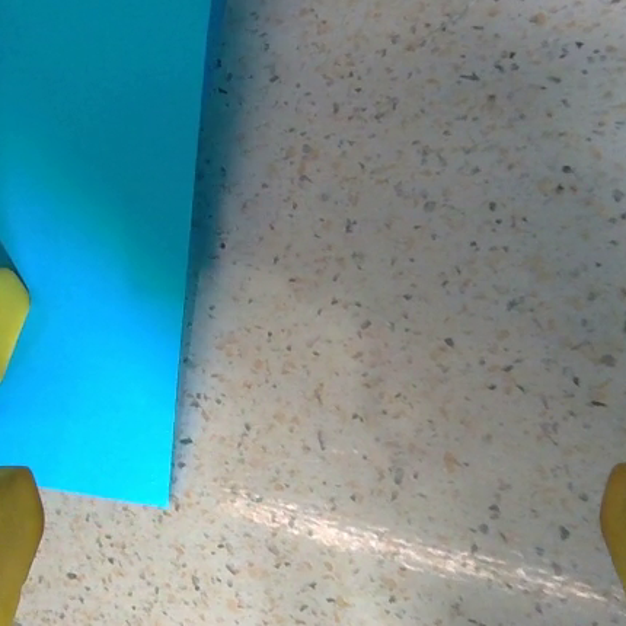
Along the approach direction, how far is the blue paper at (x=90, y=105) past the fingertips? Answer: approx. 120mm
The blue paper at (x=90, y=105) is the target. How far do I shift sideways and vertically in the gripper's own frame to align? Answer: left by 73mm and up by 43mm
